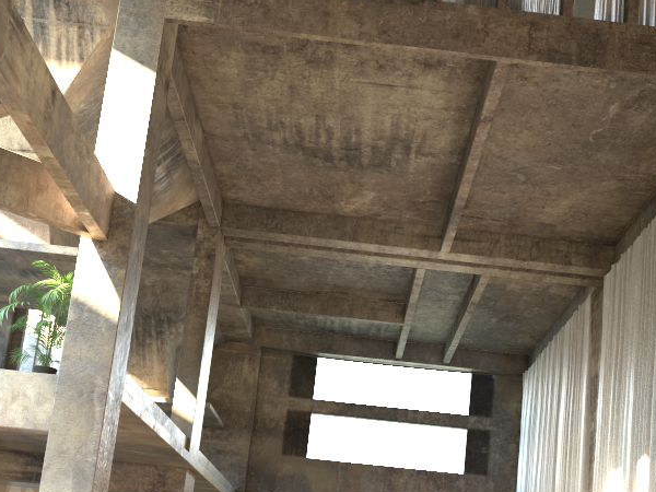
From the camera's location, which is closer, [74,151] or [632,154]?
[74,151]

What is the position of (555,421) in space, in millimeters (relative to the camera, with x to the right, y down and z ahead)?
(5430, 4125, 22326)

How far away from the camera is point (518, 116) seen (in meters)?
15.6

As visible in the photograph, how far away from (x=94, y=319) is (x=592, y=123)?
8.37 meters

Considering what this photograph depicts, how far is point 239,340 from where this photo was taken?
2853 centimetres

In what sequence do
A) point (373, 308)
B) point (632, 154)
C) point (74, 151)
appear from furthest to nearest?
point (373, 308), point (632, 154), point (74, 151)

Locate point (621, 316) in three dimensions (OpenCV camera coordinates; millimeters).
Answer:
(5540, 1299, 17915)

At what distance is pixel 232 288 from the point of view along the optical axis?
23.8 meters

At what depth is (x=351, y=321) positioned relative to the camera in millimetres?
27330

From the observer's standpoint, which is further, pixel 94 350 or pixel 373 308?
pixel 373 308

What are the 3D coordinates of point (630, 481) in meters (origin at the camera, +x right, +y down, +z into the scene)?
(5.15, 3.96, 15.71)

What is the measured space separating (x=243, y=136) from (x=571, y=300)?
32.9ft

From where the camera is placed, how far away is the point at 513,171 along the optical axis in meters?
17.4

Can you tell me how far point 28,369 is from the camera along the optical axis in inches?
876

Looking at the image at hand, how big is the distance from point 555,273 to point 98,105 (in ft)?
33.3

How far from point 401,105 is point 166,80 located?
3956mm

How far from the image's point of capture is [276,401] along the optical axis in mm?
28399

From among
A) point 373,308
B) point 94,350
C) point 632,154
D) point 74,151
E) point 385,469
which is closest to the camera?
point 74,151

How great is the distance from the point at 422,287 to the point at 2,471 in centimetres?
1066

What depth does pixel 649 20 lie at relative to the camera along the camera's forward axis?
13.7m

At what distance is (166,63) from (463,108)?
474cm

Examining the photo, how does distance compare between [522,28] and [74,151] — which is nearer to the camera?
[74,151]

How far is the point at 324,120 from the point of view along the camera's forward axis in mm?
16549
